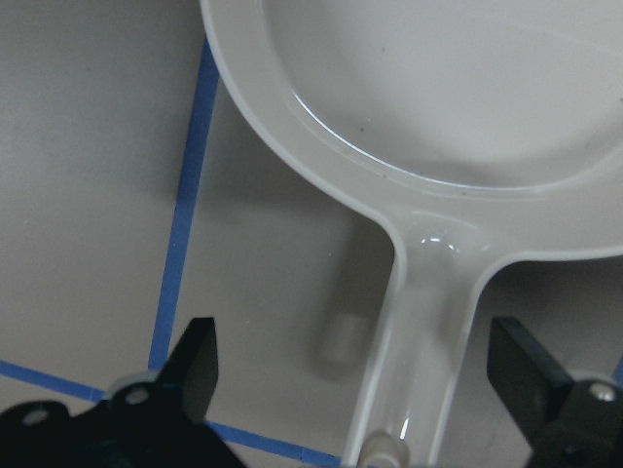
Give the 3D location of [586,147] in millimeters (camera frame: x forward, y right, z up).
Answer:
(205, 123, 39)

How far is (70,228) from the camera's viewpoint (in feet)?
0.788

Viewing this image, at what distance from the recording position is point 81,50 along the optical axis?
222mm

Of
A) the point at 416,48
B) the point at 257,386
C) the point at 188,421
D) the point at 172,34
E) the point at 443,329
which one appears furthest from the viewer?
the point at 257,386

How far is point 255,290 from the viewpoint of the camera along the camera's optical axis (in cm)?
23.7

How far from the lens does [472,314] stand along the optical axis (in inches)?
7.04

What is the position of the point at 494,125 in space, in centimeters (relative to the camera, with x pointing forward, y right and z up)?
(20.3, 8.1, 4.9)

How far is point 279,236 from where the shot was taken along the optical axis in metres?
0.231

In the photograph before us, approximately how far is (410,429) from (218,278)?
0.399ft

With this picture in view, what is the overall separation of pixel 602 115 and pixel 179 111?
7.79 inches

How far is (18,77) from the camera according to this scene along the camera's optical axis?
0.227 meters

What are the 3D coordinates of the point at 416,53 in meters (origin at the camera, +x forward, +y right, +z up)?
(0.198, 0.044, 0.079)

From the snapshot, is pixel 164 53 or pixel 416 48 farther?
pixel 164 53

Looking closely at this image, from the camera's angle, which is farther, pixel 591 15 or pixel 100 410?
pixel 591 15

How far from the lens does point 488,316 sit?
22.5cm

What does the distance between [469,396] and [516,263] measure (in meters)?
0.071

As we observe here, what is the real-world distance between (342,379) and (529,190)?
0.131 metres

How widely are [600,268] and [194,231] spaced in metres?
0.202

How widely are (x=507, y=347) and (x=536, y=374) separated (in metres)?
0.018

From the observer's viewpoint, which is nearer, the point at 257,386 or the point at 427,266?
the point at 427,266

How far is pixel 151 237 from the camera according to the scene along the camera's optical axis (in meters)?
0.238

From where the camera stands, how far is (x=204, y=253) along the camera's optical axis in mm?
237

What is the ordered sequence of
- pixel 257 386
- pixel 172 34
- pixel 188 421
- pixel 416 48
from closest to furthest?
pixel 188 421
pixel 416 48
pixel 172 34
pixel 257 386
